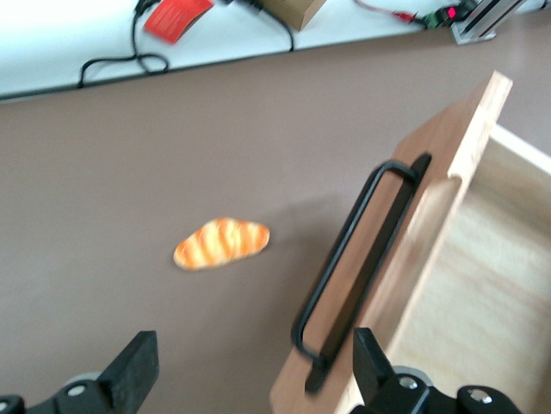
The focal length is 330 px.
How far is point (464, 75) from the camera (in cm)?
60.5
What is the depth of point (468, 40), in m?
0.616
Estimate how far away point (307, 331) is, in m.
0.280
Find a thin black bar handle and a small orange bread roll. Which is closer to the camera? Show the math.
Thin black bar handle: at (338, 247), depth ≈ 25.1 cm
Small orange bread roll: at (221, 245), depth ≈ 48.2 cm
Depths: 25.1 < 48.2
Answer: thin black bar handle
